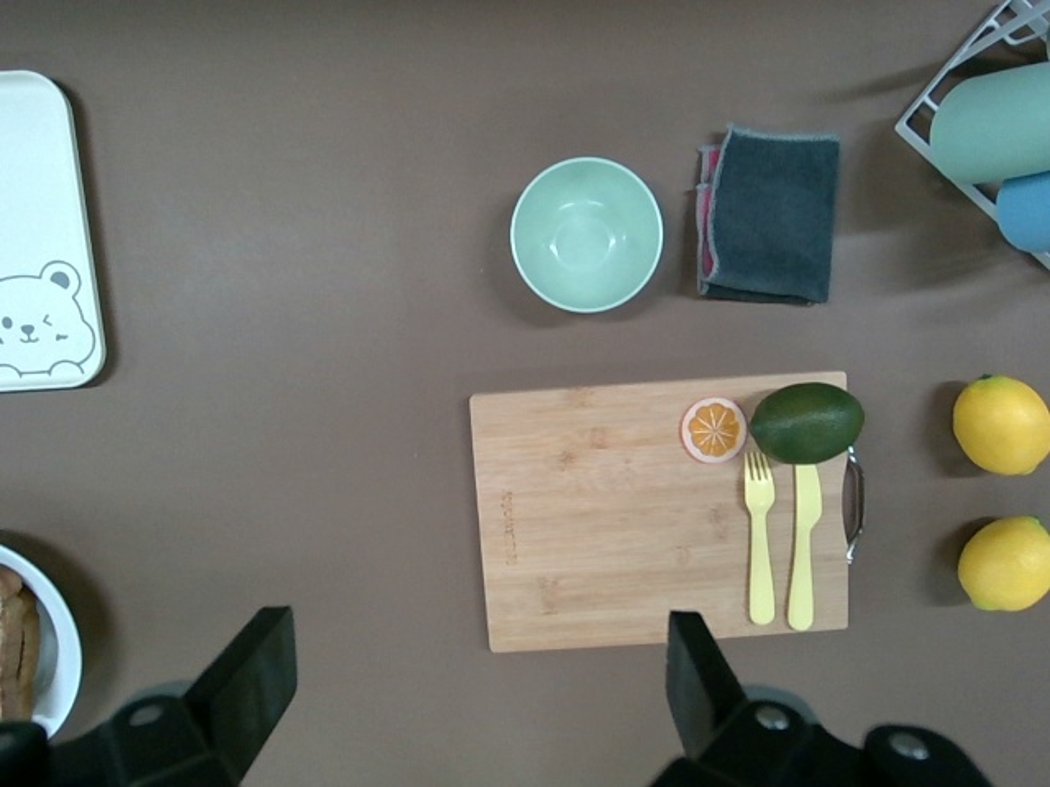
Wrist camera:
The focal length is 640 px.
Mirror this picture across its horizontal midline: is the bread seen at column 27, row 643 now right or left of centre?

Left

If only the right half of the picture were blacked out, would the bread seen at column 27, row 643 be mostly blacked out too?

No

